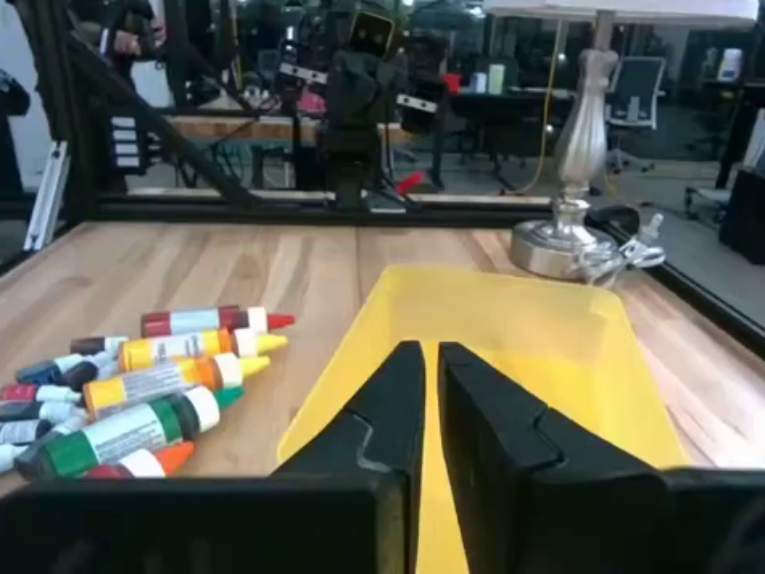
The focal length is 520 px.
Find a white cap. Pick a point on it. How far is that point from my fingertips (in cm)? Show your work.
Where the fingertips would meet: at (440, 368), depth ≈ 10.9 cm
White cap: at (202, 397), depth ≈ 32.7 cm
Forward = object depth - fingertip depth = 32.7 - 10.9 = 21.8 cm
Right of the fingertips ≈ -12.8 cm
Down from the fingertips ≈ 5.5 cm
Total distance = √(forward² + right² + down²) = √(21.8² + (-12.8)² + 5.5²) = 25.9 cm
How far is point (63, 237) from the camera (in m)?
0.652
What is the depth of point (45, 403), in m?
0.334
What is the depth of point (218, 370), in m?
0.359
